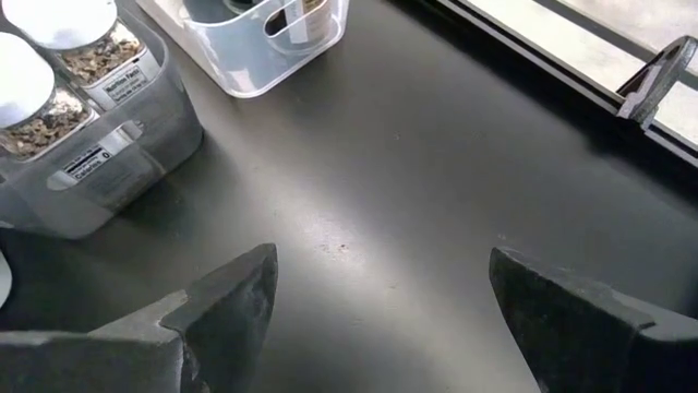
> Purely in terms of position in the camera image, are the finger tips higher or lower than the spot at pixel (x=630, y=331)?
higher
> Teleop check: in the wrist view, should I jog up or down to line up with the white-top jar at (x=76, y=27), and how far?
up 73 millimetres
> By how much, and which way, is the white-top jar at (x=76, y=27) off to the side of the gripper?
left 146 millimetres
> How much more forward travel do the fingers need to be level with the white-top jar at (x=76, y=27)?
96 millimetres
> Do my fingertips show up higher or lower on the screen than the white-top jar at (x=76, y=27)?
lower
